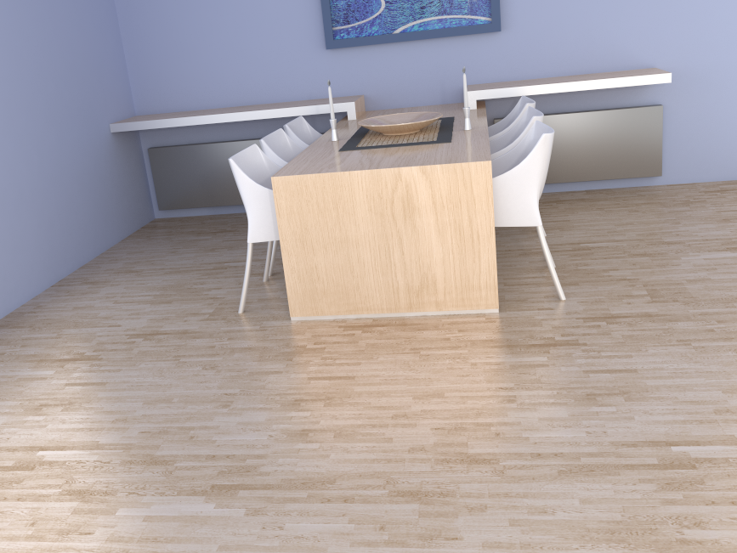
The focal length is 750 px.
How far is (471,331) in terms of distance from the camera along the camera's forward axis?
3356 mm

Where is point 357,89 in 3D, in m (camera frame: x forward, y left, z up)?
(5.58, 0.08, 1.39)

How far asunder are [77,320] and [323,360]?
157 cm

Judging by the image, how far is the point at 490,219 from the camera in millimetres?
3389

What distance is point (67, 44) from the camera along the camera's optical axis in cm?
493

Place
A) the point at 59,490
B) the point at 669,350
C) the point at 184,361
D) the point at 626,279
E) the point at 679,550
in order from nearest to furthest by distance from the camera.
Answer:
1. the point at 679,550
2. the point at 59,490
3. the point at 669,350
4. the point at 184,361
5. the point at 626,279

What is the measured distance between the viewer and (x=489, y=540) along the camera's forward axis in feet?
6.70

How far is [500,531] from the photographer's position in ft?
6.80

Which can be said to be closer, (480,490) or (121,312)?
(480,490)

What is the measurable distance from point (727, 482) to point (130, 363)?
242cm

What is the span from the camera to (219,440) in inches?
105

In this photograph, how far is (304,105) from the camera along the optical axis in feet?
17.2

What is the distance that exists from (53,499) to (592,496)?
167cm

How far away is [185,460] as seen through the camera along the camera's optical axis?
2.56 metres

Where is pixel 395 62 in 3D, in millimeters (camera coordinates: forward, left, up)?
(5480, -199, 1567)

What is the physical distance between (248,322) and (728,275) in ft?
7.71

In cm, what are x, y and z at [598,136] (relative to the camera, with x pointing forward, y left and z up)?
(539, -164, 100)

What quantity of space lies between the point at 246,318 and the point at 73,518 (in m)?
1.58

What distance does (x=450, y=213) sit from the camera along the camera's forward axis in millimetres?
3406

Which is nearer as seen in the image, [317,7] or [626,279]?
[626,279]

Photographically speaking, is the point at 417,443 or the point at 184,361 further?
the point at 184,361

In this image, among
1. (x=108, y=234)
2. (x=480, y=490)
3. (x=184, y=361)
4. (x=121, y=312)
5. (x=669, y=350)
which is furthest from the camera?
(x=108, y=234)

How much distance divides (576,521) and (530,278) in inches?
77.9
